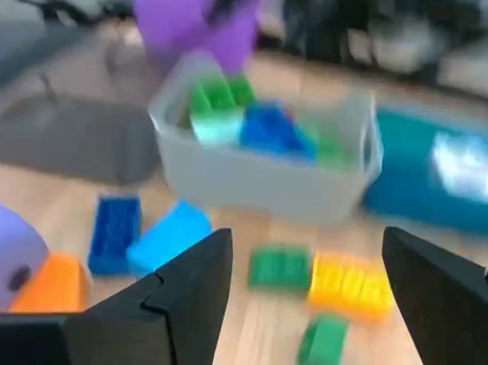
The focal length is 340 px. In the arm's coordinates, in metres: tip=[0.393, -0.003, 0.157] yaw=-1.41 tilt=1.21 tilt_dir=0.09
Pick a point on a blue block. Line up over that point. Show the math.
Blue block: pixel (183, 228)
Spot straight below the gripper: below the picture
Error right in the picture ≈ -0.057 m
Error up in the picture ≈ 0.104 m
Picture right, in the arm's axes = (cos(yaw), sin(yaw)) = (cos(-1.41), sin(-1.41)) = (0.160, -0.987)
Picture up, in the arm's axes = (-sin(yaw), cos(yaw)) = (0.987, 0.160)
Move = error right · picture right + error up · picture up = -0.057 · (0.160, -0.987) + 0.104 · (0.987, 0.160) = (0.094, 0.073) m
Goal = tip + move = (0.393, -0.003) + (0.094, 0.073) = (0.487, 0.070) m
Length of the move = √(0.094² + 0.073²) = 0.119 m
Lined up before the move (within 0.02 m)? 0.119 ≥ 0.02, so no
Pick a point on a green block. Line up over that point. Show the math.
Green block: pixel (323, 342)
Spot straight below the gripper: below the picture
Error right in the picture ≈ 0.050 m
Error up in the picture ≈ 0.028 m
Picture right, in the arm's axes = (cos(yaw), sin(yaw)) = (cos(-1.41), sin(-1.41)) = (0.160, -0.987)
Picture up, in the arm's axes = (-sin(yaw), cos(yaw)) = (0.987, 0.160)
Move = error right · picture right + error up · picture up = 0.050 · (0.160, -0.987) + 0.028 · (0.987, 0.160) = (0.036, -0.045) m
Goal = tip + move = (0.393, -0.003) + (0.036, -0.045) = (0.429, -0.048) m
Length of the move = √(0.036² + (-0.045)²) = 0.058 m
Lined up before the move (within 0.02 m)? 0.058 ≥ 0.02, so no
